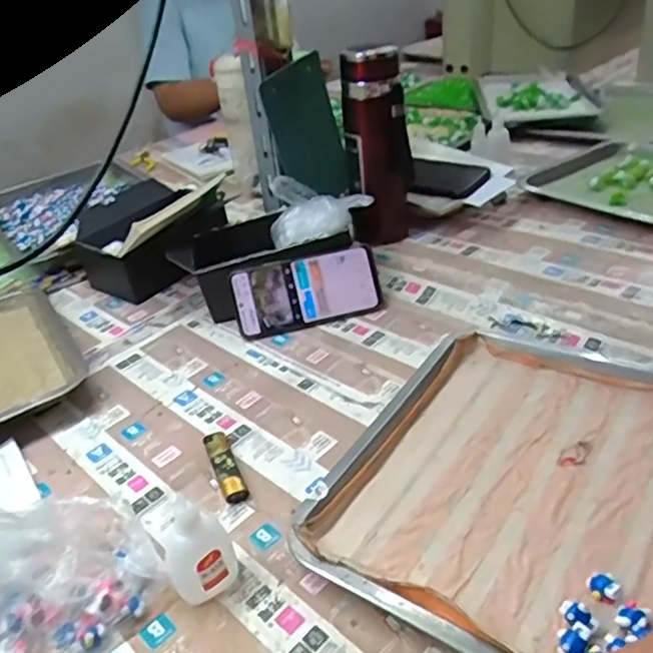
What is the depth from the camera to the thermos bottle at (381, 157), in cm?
73.5
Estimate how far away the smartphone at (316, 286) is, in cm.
67.8
